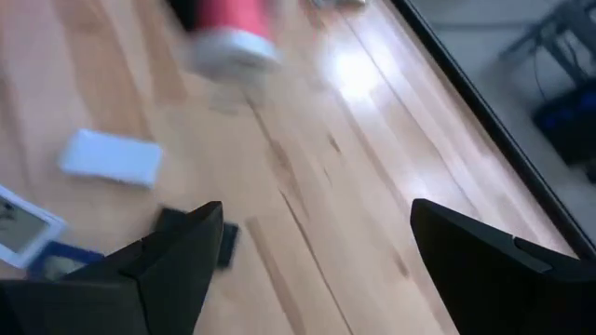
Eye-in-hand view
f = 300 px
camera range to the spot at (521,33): 293.6 centimeters.
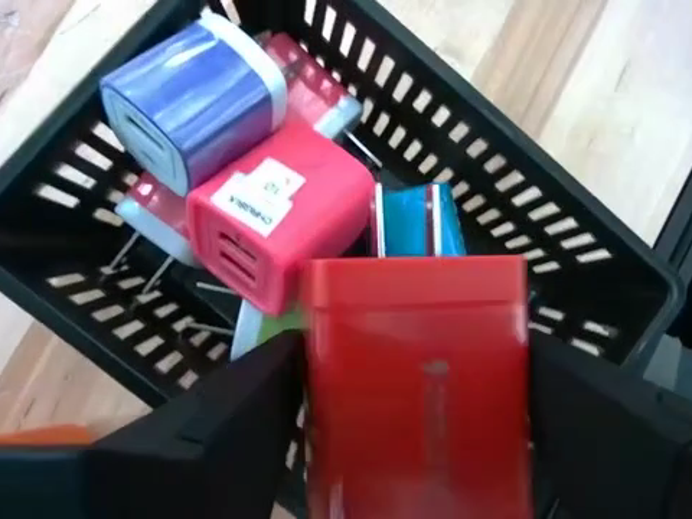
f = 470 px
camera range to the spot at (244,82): 11.4 centimeters.
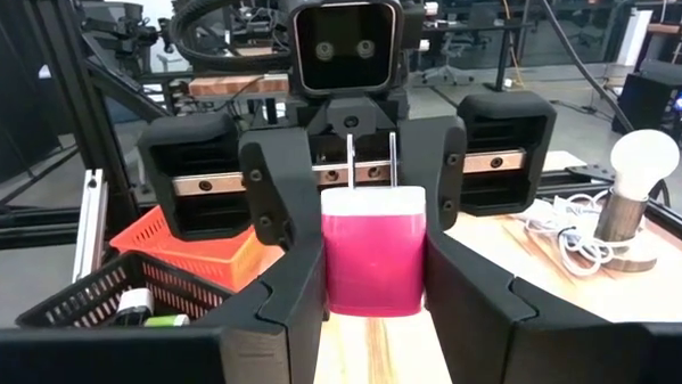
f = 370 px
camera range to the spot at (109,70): 42.5 centimeters.
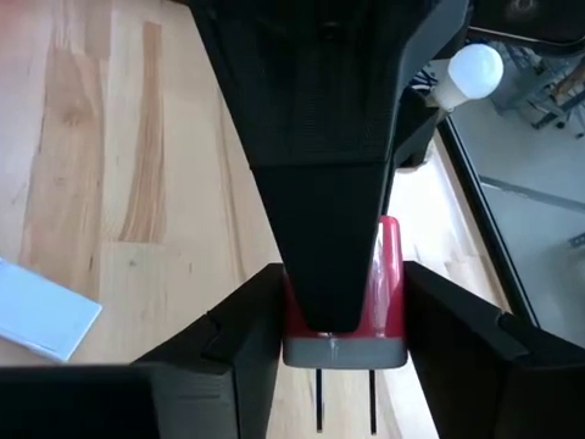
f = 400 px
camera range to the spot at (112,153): 30.7 centimeters.
